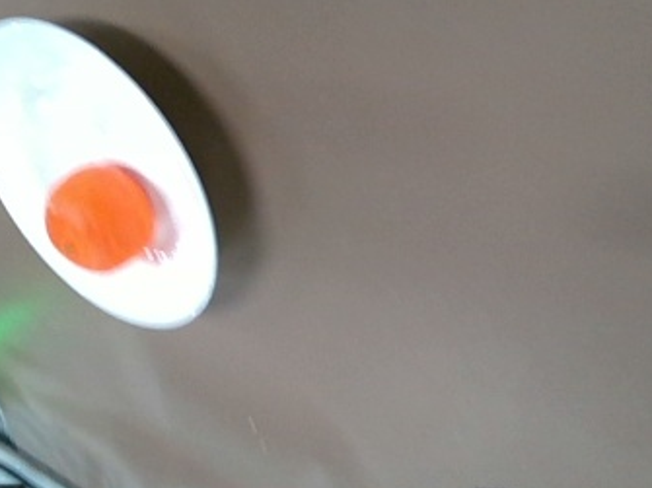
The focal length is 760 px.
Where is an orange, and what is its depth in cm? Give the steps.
Pixel: (100, 210)
Endpoints: (54, 240), (149, 192)
Size in pixels = √((149 - 54)² + (240 - 192)²) = 106 px
True size ≈ 6.9 cm
Depth = focal length · true size / size in pixels = 760 · 6.9 / 106 = 49.5 cm
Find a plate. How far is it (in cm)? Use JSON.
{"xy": [57, 107], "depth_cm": 51.4}
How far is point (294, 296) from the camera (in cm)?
48.7
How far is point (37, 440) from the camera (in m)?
0.905
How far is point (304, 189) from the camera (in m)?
0.431
